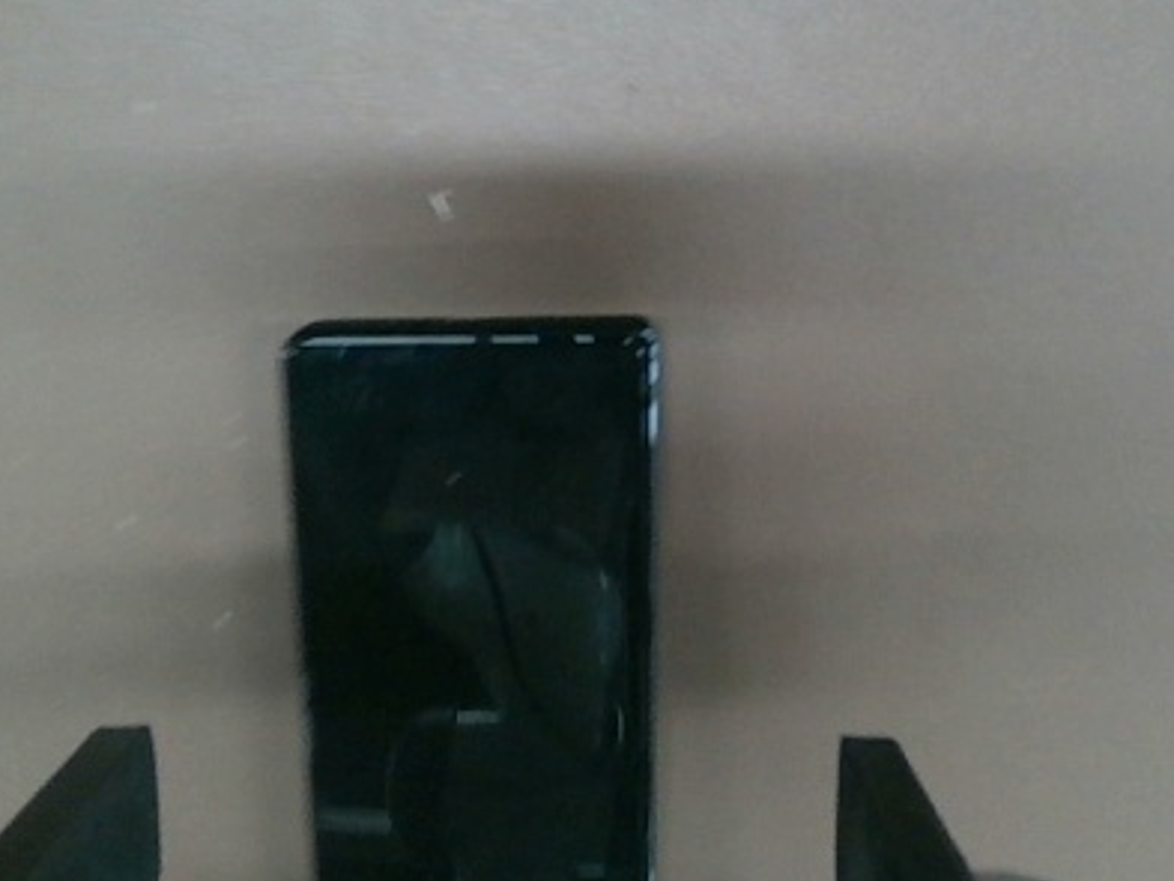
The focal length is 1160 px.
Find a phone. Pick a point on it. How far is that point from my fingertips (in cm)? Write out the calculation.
Where the fingertips would meet: at (508, 762), depth ≈ 16.4 cm
Phone: at (473, 458), depth ≈ 21.2 cm
Forward = object depth − fingertip depth = 21.2 − 16.4 = 4.8 cm
Right of the fingertips ≈ -0.9 cm
Down from the fingertips ≈ -3.8 cm
Straight-line distance = √(forward² + right² + down²) = √(4.8² + (-0.9)² + (-3.8)²) = 6.2 cm
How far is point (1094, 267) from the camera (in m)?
0.23
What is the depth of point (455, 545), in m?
0.21
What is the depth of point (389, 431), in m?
0.21
